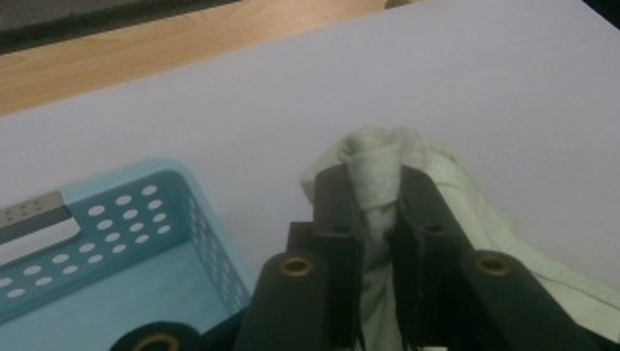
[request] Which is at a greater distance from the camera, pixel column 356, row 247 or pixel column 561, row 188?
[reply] Pixel column 561, row 188.
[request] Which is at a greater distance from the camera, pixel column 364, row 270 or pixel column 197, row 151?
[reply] Pixel column 197, row 151.
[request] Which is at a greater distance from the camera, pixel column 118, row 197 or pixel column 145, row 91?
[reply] Pixel column 145, row 91.
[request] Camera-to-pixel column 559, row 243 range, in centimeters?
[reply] 34.8 cm.
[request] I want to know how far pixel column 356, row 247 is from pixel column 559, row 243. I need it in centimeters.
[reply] 34.0 cm.
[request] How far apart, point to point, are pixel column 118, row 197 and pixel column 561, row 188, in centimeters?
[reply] 37.1 cm.
